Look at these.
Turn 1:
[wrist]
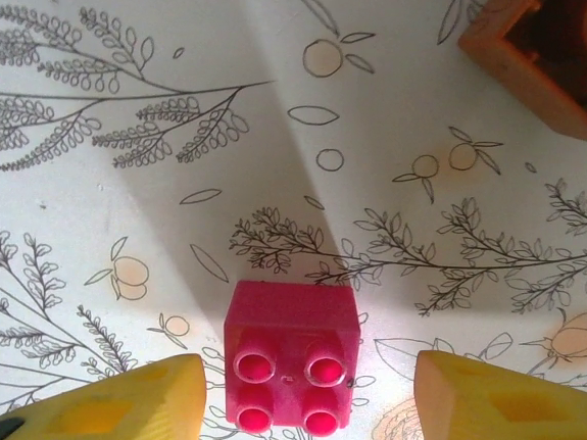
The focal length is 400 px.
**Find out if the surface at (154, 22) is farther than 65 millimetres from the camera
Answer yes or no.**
Yes

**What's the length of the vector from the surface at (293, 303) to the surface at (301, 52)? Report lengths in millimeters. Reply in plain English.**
Roughly 58 millimetres in a straight line.

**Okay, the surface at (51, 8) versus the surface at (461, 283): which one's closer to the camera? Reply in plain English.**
the surface at (51, 8)

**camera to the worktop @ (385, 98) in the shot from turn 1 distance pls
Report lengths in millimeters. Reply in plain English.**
About 89 millimetres.

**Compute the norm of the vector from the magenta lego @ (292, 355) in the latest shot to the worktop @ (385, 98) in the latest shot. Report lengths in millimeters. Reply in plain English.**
I get 62 millimetres.

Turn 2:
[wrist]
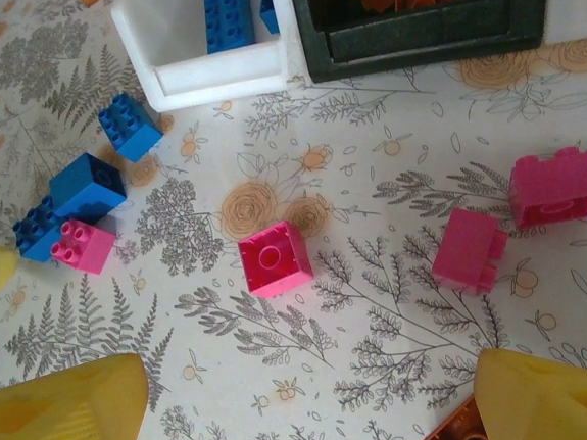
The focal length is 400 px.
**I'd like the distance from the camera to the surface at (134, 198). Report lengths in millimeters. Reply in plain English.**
Maybe 305 millimetres.

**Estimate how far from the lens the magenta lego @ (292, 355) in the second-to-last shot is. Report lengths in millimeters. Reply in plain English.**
91 millimetres from the camera.

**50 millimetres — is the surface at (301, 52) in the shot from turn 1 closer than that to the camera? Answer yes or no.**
No

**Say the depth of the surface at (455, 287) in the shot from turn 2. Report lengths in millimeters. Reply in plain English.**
It's about 181 millimetres away.

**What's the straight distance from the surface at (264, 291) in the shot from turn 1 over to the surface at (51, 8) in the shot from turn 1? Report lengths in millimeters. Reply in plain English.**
Straight line: 79 millimetres.

